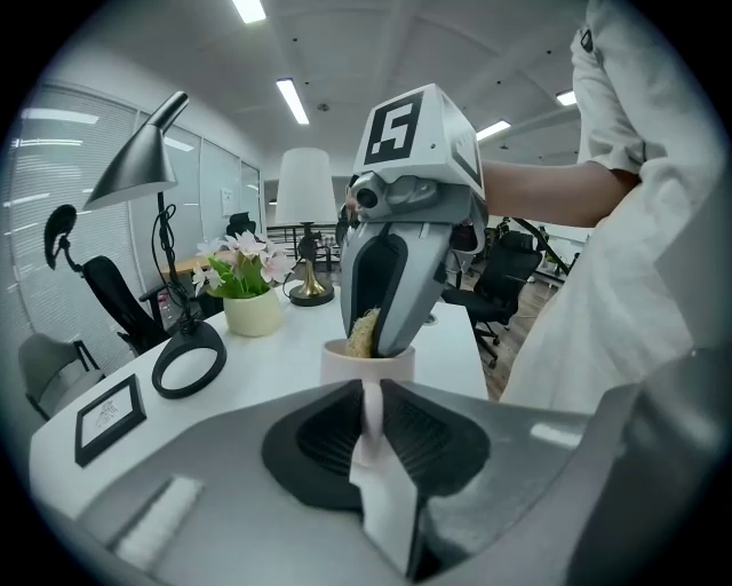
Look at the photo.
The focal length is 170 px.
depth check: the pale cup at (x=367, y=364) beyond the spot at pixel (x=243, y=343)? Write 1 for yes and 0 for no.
0
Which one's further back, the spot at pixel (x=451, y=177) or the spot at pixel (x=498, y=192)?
the spot at pixel (x=498, y=192)
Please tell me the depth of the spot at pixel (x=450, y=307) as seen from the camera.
17.6 inches
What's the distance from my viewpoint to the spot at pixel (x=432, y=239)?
4.1 inches
